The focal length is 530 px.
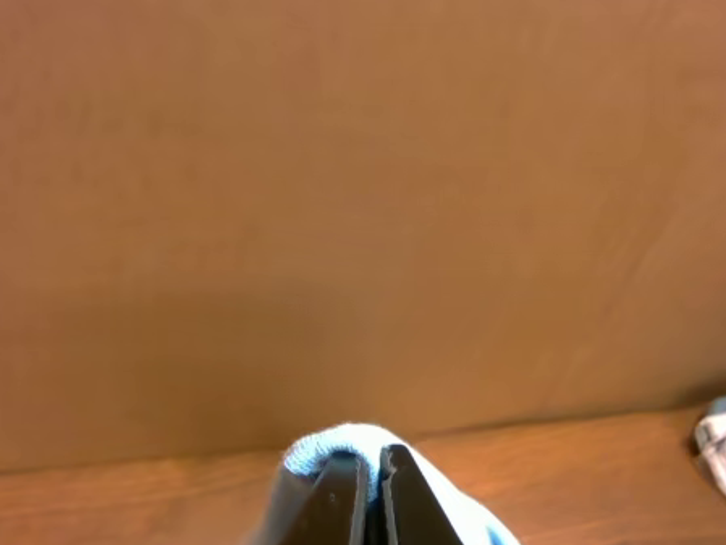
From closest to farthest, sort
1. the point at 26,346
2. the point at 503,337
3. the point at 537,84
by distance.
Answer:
the point at 537,84
the point at 26,346
the point at 503,337

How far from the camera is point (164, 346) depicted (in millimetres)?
431

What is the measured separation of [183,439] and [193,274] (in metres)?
0.23

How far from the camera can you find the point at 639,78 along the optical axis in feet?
1.14

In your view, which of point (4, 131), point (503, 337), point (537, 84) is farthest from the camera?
point (503, 337)

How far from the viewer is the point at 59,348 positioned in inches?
16.17

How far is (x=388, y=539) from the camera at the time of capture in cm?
6.3

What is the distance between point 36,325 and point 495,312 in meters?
0.38

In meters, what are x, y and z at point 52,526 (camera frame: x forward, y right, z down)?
(0.490, -0.290, 0.237)

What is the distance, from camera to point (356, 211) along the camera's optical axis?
0.37 metres

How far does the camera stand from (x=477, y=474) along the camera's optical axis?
591mm

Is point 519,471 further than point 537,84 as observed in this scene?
Yes

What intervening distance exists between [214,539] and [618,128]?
0.50 meters

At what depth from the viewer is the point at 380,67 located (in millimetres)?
303

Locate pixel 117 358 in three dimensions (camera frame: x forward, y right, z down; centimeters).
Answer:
(43.0, -20.0, 7.0)

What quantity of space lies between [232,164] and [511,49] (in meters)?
0.18

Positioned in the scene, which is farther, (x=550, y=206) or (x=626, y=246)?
(x=626, y=246)

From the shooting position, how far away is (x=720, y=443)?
0.61 m

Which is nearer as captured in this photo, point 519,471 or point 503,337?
point 503,337

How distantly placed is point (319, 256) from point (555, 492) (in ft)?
1.35

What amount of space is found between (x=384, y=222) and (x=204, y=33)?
172 mm

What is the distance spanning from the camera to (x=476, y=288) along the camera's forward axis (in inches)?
18.05

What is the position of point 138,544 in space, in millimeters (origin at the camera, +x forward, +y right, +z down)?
(487, -209, 253)
